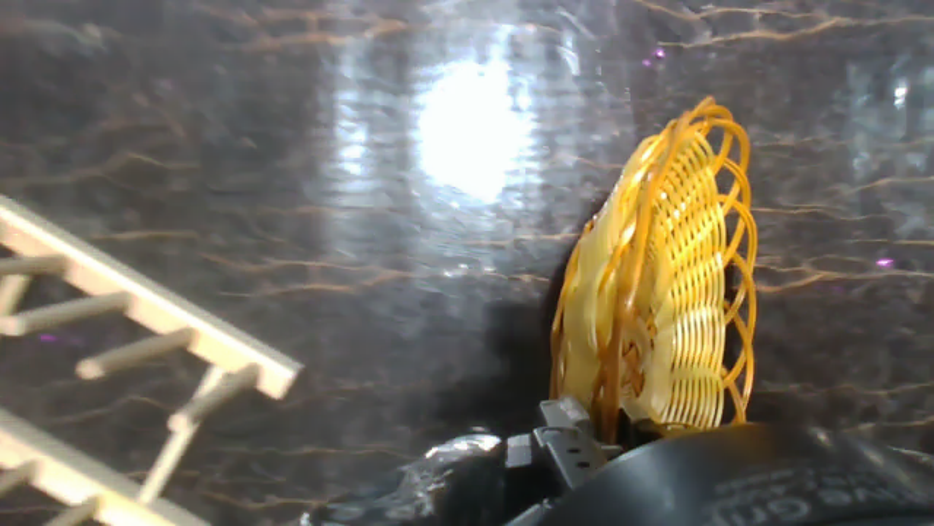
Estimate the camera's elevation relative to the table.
roughly 40 centimetres
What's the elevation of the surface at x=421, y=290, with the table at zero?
roughly 0 centimetres
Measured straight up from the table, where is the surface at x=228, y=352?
roughly 2 centimetres
